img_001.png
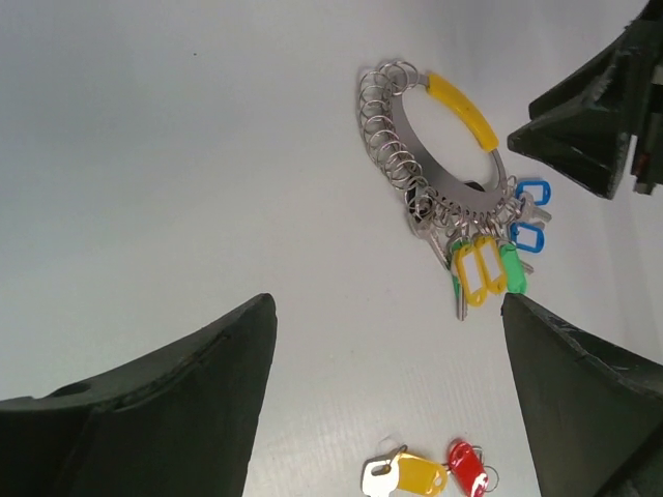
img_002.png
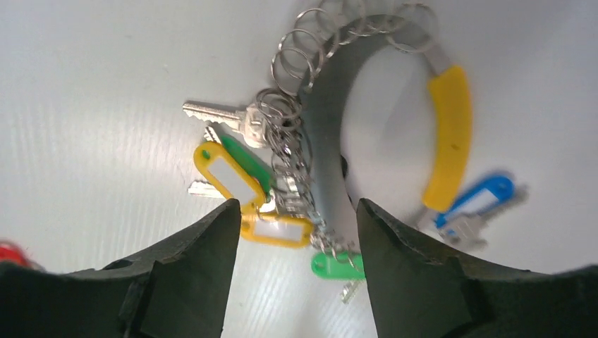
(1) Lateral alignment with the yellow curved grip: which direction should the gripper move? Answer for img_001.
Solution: Right
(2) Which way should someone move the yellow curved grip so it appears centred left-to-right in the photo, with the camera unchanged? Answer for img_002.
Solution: Left
